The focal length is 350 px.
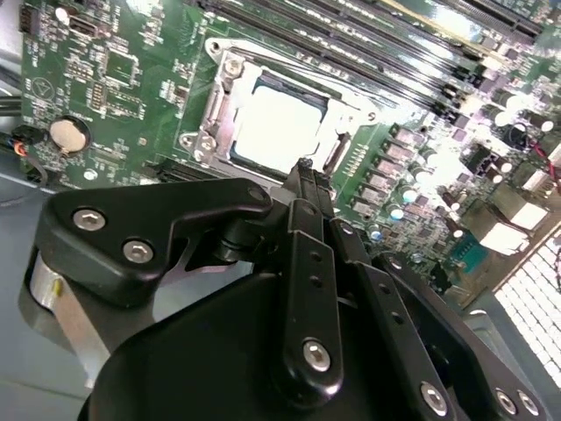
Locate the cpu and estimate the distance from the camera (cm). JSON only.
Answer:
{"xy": [276, 127], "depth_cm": 19.5}

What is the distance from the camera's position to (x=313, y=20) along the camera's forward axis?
0.564 ft

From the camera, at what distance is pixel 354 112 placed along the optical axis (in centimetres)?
19.3

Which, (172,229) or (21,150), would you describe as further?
(21,150)

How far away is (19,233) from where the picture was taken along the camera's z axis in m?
0.188

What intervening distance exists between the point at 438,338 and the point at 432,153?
0.438ft

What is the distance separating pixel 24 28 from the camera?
0.579 ft

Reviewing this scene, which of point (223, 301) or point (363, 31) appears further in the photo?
point (363, 31)

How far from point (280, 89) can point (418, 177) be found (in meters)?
0.098

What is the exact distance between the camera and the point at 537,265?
19.7 cm

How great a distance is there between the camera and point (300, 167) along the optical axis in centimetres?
15.2

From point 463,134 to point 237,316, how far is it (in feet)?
0.613

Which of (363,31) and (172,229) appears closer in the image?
(172,229)

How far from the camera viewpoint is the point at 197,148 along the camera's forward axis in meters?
0.208

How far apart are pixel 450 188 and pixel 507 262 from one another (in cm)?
5.8

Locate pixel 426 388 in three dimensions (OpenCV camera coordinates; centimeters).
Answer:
(2.8, 3.4, 6.5)

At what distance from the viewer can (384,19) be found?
0.561ft

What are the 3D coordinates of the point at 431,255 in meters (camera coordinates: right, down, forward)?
(0.110, 0.034, 0.250)
